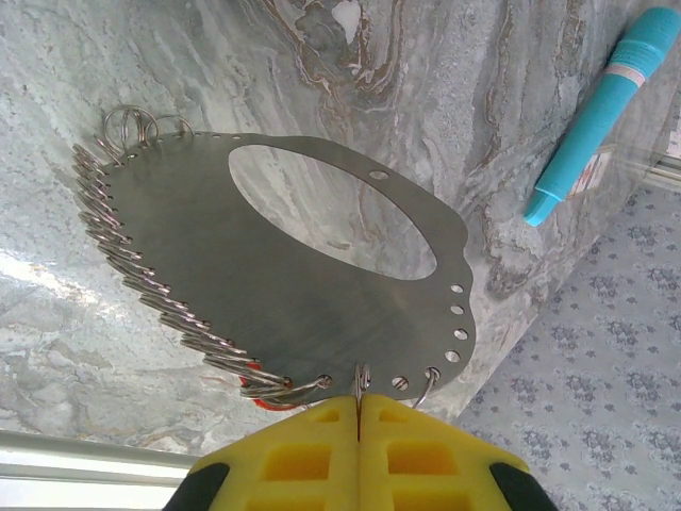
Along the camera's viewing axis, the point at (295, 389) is 10.2 cm out.
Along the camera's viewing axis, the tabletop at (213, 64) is 20.0 cm out.
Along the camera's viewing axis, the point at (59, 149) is 17.7 cm out.
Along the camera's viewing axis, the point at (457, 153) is 34.8 cm out.
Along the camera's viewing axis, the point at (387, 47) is 25.7 cm out.
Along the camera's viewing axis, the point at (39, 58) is 16.0 cm out.
